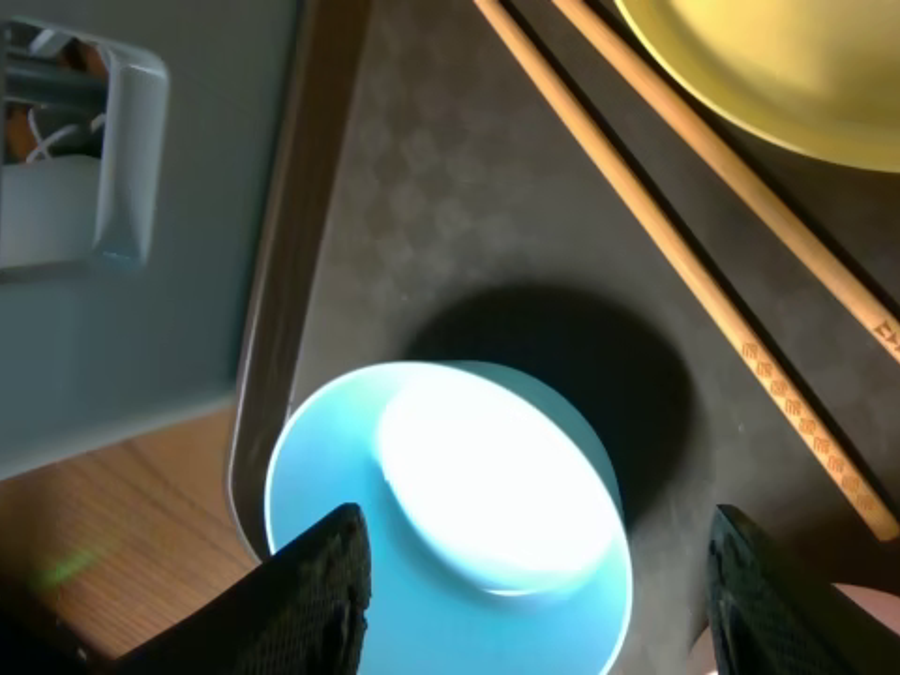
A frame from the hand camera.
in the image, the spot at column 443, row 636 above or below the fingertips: below
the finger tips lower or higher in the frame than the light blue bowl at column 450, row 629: higher
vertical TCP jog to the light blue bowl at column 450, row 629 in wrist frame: 11.7 cm down
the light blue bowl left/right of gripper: left
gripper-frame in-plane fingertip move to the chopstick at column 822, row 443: 8.7 cm right and 3.4 cm down
